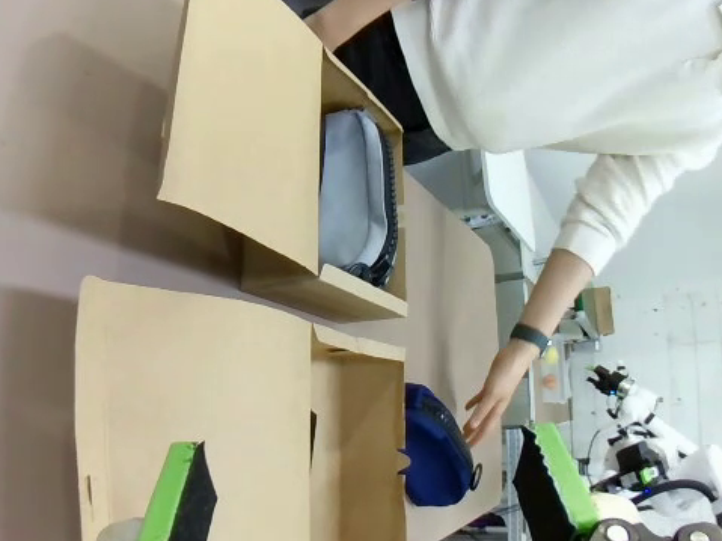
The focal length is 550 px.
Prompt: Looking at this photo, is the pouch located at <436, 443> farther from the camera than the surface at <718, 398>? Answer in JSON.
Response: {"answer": false}

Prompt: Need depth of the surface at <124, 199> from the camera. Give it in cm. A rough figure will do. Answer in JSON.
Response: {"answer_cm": 39}

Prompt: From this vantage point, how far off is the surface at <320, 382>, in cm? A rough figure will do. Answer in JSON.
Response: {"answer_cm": 58}

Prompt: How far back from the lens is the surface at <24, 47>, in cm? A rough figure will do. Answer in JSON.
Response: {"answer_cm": 31}

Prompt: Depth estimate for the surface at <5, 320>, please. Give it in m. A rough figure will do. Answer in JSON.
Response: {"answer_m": 0.29}

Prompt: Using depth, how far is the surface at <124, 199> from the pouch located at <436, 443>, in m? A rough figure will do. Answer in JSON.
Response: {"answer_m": 0.53}

